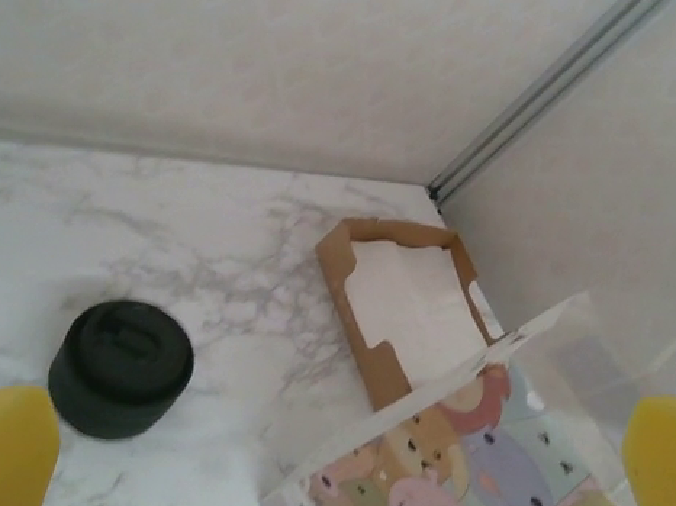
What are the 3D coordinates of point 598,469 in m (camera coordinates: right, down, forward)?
(0.121, 0.100, 0.264)

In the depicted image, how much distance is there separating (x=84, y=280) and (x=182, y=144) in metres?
0.22

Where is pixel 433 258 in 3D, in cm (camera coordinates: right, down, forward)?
(12.3, 0.7, 73.8)

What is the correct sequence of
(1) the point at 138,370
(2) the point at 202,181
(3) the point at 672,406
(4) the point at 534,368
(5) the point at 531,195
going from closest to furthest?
1. (3) the point at 672,406
2. (4) the point at 534,368
3. (1) the point at 138,370
4. (2) the point at 202,181
5. (5) the point at 531,195

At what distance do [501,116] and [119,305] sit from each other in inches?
24.86

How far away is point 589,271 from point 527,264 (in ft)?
0.31

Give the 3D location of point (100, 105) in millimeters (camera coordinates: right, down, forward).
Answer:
(-226, -141, 536)

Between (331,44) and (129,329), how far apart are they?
1.161 ft

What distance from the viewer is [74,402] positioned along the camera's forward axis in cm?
37.4

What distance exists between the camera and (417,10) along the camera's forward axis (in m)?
0.58

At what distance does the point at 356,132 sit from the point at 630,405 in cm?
48.1

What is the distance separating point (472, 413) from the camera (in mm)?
288

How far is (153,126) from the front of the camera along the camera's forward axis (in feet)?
1.93

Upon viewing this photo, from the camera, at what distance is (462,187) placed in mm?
915

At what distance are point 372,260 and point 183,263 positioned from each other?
22.5cm

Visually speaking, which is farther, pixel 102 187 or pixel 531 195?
pixel 531 195

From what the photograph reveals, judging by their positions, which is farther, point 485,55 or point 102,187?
point 485,55

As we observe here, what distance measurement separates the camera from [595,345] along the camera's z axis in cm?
34.4

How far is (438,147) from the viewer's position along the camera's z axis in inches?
33.32

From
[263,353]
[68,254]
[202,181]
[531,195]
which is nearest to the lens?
[68,254]

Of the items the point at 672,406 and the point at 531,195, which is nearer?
the point at 672,406

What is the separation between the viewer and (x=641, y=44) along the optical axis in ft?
2.33

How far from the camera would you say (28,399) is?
0.09 meters
